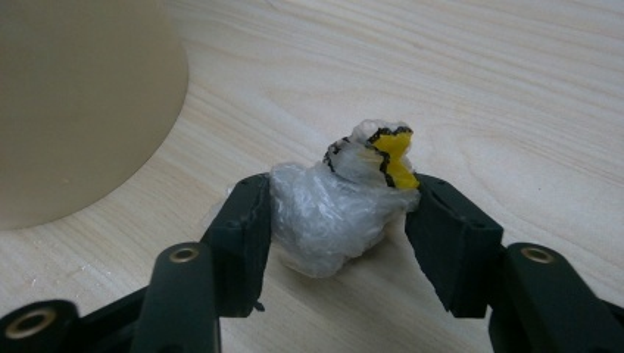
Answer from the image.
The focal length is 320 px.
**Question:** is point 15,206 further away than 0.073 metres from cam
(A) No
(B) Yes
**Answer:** (B)

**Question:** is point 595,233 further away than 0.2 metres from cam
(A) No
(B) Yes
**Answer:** (A)

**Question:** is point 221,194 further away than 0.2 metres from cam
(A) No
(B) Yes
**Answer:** (A)

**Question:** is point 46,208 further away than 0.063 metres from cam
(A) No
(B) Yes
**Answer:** (B)

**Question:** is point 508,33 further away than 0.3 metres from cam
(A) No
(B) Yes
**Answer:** (A)

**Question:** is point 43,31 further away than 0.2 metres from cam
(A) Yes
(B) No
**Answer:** (B)

